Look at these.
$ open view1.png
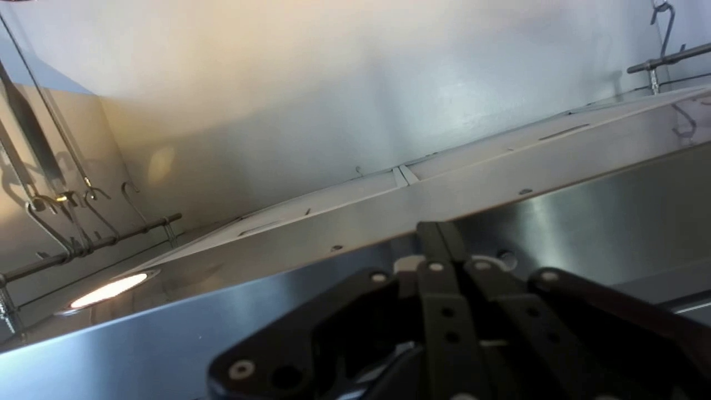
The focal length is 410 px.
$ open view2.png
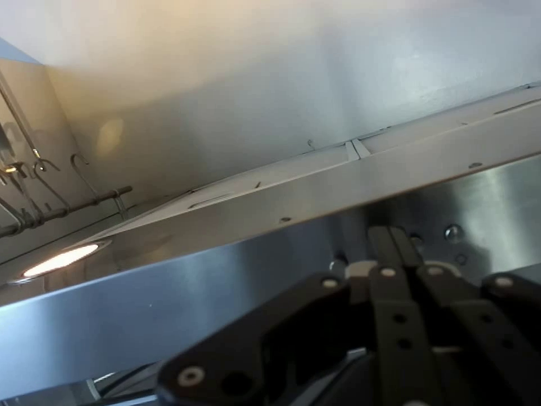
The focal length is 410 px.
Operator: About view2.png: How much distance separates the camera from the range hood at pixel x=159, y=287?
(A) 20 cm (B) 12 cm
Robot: A
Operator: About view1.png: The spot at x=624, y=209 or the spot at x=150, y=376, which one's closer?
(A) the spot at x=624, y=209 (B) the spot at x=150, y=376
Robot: A
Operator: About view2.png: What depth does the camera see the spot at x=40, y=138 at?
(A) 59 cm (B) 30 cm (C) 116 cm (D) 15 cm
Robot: A
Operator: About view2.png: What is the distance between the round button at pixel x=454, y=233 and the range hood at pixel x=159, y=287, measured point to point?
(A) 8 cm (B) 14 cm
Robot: B
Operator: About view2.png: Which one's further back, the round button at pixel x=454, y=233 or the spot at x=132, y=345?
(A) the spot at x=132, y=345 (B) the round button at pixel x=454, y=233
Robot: A
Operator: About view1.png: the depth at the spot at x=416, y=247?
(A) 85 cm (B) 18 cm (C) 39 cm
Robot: B
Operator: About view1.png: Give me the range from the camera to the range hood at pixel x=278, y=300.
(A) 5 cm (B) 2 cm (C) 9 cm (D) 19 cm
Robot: D
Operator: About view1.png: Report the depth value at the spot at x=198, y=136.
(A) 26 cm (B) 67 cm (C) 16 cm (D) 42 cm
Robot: B
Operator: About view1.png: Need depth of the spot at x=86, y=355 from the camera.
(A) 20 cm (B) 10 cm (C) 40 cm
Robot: A
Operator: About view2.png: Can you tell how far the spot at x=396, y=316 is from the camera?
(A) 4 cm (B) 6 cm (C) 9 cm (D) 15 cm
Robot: C
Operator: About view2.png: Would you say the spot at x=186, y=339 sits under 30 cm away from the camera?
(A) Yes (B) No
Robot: A
